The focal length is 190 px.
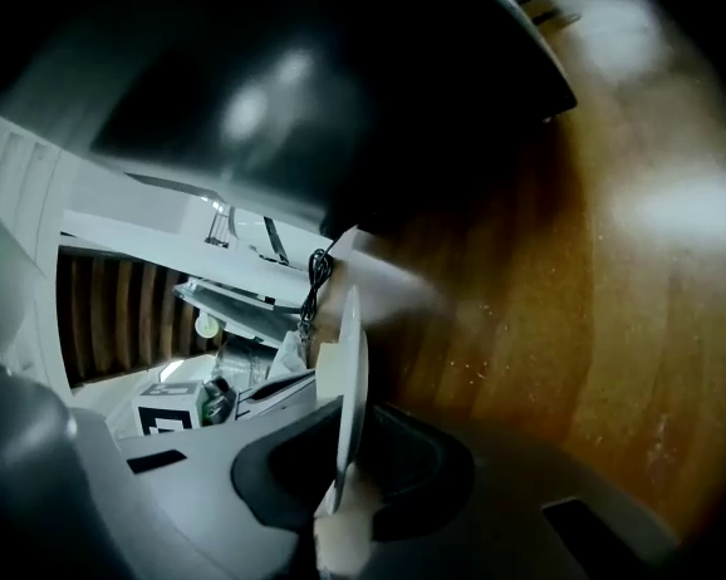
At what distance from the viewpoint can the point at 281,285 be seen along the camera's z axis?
1476 mm

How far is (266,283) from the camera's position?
142.1 cm

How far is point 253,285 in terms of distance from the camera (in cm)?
137.7

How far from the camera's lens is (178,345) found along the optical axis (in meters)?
2.66

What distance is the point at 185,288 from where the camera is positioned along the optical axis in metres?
1.04

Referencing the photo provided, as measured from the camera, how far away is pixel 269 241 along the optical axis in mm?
1668

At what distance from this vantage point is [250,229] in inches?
60.88
